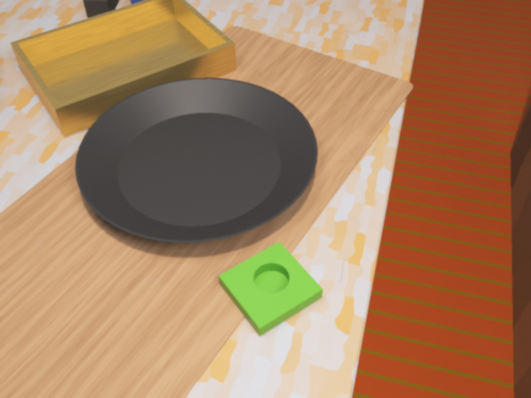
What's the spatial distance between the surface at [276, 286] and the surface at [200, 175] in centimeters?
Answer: 14.9 centimeters
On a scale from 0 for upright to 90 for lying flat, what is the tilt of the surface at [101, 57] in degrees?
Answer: 90°
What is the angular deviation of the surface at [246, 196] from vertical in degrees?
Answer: 90°
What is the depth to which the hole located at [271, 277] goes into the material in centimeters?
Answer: 1.1 centimeters
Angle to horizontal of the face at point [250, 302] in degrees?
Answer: 0°
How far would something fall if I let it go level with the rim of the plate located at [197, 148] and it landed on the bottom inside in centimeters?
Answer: 2.1 centimeters
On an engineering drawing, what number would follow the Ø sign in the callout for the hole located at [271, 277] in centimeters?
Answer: 3.0 centimeters
